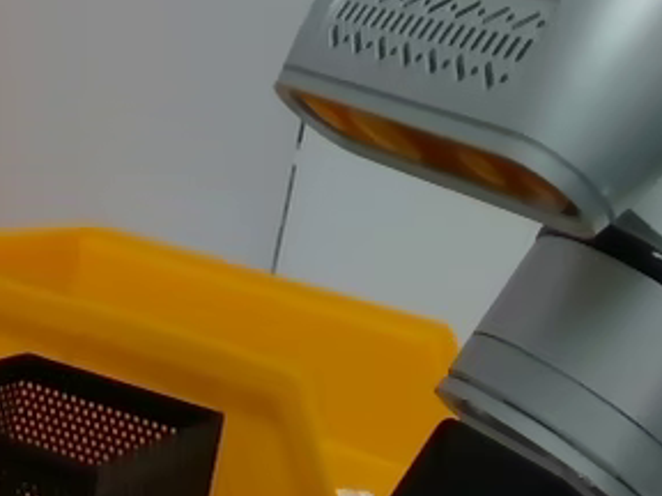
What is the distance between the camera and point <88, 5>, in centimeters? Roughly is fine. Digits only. 68
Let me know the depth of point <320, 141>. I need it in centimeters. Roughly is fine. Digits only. 92
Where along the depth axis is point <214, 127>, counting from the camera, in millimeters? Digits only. 823
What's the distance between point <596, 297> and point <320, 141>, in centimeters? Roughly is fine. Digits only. 64
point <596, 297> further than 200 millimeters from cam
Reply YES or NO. YES
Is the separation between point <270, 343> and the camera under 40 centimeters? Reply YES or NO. NO
